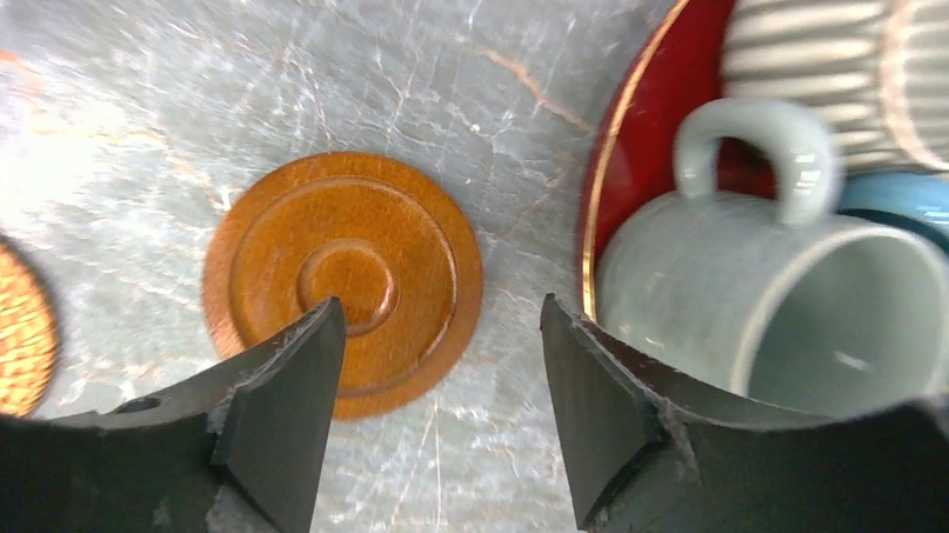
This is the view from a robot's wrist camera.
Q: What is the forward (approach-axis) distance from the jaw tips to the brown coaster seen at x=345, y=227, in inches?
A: Roughly 2.0 inches.
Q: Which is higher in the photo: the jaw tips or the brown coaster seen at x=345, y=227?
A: The brown coaster seen at x=345, y=227.
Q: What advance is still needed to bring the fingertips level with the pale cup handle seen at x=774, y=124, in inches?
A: Roughly 2.2 inches.
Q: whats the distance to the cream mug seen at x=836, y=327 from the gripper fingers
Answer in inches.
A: Roughly 6.5 inches.
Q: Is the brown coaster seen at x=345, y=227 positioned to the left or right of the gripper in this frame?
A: Left.
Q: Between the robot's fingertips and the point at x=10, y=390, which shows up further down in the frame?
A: The point at x=10, y=390.
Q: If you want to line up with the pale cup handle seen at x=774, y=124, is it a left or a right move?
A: Right.
